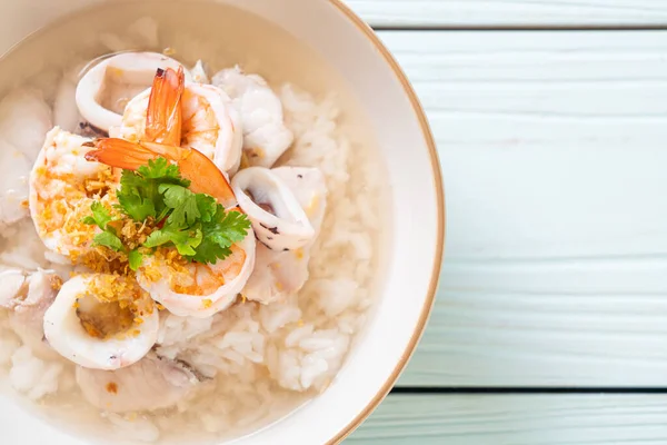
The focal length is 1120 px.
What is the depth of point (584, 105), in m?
0.404
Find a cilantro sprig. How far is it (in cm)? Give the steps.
Pixel: (170, 216)
Edges: (95, 203), (246, 234)
Span in the image = sqrt((246 - 95)^2 + (234 - 203)^2) = 154 px
True span ≈ 4.5 cm
Depth = focal length * true span / span in the image = 1120 * 4.5 / 154 = 32.7 cm
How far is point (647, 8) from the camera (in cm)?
40.8
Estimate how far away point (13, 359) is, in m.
0.362
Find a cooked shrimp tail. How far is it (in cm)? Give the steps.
Pixel: (172, 154)
Edges: (86, 144), (230, 186)
Span in the image = sqrt((230 - 86)^2 + (186 - 144)^2) = 150 px
True span ≈ 4.5 cm
Depth = focal length * true span / span in the image = 1120 * 4.5 / 150 = 33.6 cm
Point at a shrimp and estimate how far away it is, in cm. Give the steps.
Pixel: (181, 274)
Edges: (148, 142), (217, 312)
Span in the image = sqrt((217 - 148)^2 + (312 - 142)^2) = 183 px
True span ≈ 5.4 cm
Depth = focal length * true span / span in the image = 1120 * 5.4 / 183 = 33.0 cm
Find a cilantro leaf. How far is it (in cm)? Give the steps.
Pixel: (148, 189)
Edges: (123, 211), (175, 165)
Span in the image = sqrt((175 - 123)^2 + (211 - 165)^2) = 69 px
True span ≈ 2.0 cm
Depth = focal length * true span / span in the image = 1120 * 2.0 / 69 = 32.5 cm
